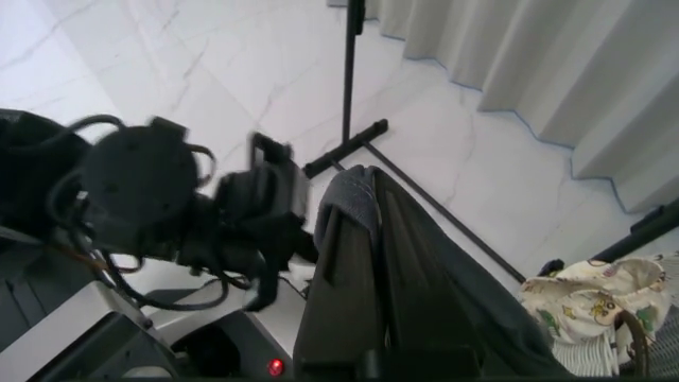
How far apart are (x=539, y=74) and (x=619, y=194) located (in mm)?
482

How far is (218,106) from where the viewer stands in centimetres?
133.5

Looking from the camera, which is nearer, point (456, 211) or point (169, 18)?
point (456, 211)

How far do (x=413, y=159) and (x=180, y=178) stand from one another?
1080 millimetres

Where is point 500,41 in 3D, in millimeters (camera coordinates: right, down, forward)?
(597, -543, 1238)

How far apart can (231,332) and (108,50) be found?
1501 millimetres

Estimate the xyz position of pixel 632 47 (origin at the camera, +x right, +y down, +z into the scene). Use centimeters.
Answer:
(81.4, -39.4, 92.7)

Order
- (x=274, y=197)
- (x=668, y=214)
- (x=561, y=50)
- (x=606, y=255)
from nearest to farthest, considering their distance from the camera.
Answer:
(x=274, y=197), (x=668, y=214), (x=606, y=255), (x=561, y=50)

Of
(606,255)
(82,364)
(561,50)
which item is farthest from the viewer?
(561,50)

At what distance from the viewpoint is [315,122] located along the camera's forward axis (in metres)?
1.302

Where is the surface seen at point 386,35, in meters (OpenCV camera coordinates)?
(0.238, -0.736, 1.617)

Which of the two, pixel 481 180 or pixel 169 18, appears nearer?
pixel 481 180

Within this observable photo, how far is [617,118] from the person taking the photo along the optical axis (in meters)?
1.020

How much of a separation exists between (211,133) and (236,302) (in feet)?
2.547

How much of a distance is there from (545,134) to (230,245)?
4.305 feet

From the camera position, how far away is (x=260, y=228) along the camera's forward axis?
0.261 meters

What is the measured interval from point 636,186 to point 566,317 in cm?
85.4

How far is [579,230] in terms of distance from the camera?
3.544ft

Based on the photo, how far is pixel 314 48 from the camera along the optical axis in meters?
1.558

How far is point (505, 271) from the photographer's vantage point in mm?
988

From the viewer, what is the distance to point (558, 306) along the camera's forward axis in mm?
512

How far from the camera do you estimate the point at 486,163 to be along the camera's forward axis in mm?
1216

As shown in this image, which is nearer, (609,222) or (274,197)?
(274,197)
